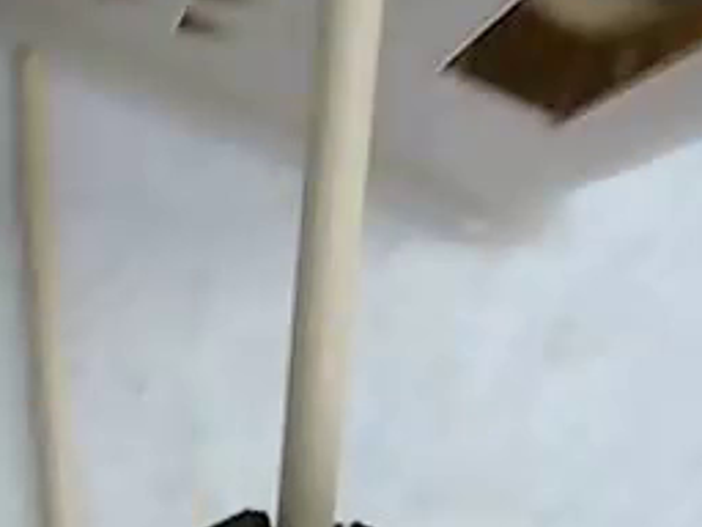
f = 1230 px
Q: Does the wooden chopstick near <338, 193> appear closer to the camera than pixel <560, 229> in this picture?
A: yes
